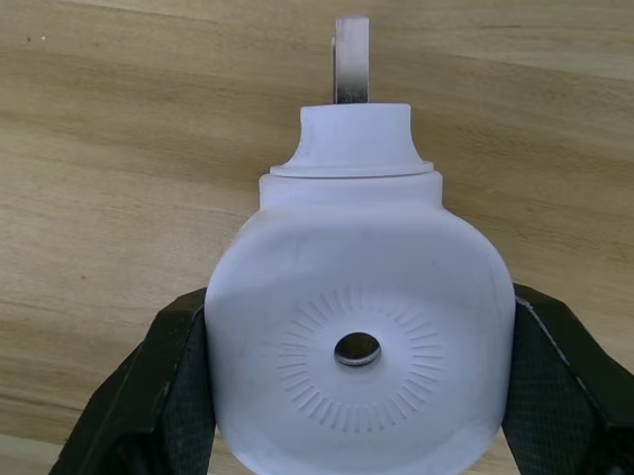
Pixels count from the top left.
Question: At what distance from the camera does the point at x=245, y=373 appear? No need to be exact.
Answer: It's roughly 8cm from the lens.

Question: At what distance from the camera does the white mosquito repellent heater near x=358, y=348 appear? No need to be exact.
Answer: It's roughly 8cm from the lens.

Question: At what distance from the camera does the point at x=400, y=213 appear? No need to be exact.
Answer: It's roughly 8cm from the lens.

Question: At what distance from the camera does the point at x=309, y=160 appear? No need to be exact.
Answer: It's roughly 8cm from the lens.

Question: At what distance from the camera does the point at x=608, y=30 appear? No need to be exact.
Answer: It's roughly 10cm from the lens.

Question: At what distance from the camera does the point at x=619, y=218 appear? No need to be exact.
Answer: It's roughly 11cm from the lens.

